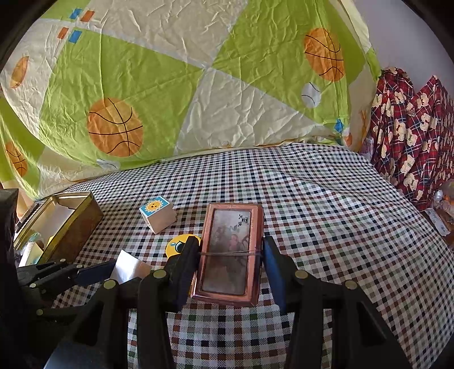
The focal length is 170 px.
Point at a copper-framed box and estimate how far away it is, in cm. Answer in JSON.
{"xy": [238, 293], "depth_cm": 9.3}
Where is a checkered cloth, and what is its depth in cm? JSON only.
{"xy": [344, 224], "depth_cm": 19.4}
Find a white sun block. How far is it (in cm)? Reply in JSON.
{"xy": [158, 213], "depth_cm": 21.2}
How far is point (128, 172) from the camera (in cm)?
40.6
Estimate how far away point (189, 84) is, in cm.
30.8
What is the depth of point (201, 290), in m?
0.098
